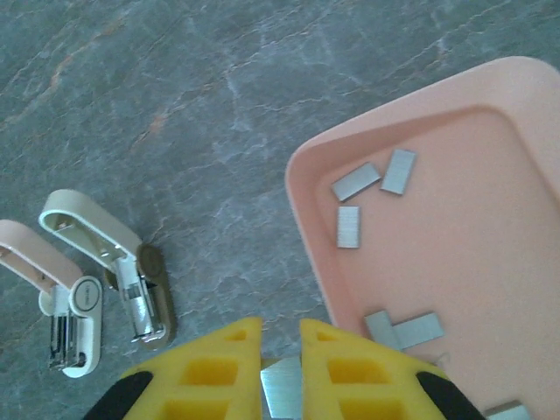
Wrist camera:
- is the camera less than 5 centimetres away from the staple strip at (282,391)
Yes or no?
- No
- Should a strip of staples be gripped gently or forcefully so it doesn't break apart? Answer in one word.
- Gently
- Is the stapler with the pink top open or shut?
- The stapler with the pink top is open.
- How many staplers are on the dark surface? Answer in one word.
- Two
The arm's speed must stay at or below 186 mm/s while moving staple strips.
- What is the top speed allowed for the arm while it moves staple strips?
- 186 mm/s
